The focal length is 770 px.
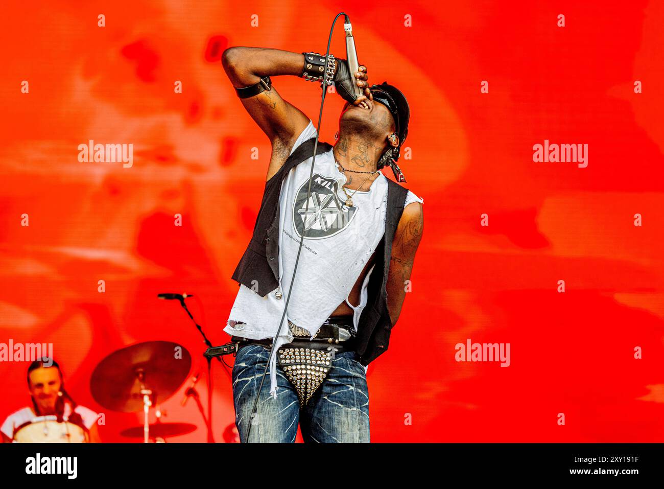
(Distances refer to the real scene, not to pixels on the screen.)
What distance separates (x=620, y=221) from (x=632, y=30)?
1018mm

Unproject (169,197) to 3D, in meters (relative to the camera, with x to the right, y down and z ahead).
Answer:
(-0.84, -0.24, 3.98)

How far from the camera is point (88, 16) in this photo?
398 cm

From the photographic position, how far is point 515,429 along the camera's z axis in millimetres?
4047

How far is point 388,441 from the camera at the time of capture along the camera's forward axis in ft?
13.3

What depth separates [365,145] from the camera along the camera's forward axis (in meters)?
2.49

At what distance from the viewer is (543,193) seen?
4.05 m

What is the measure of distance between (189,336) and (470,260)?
1509mm

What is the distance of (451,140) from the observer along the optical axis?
404 centimetres

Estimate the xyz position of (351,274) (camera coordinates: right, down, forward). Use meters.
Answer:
(0.06, 0.09, 2.37)

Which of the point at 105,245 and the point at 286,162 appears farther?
the point at 105,245

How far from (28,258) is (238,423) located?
217 centimetres

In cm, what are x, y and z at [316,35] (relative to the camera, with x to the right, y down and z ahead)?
(-8, -109, 401)

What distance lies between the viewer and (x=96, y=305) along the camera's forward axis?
3.95 m

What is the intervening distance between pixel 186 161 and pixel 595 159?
2151 millimetres

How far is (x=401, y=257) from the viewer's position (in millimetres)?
2480

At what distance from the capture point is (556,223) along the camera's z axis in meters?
4.07

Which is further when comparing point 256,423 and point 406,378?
point 406,378

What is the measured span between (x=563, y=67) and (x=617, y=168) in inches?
23.9

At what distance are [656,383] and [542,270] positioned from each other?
0.85 metres

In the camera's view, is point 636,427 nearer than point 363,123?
No
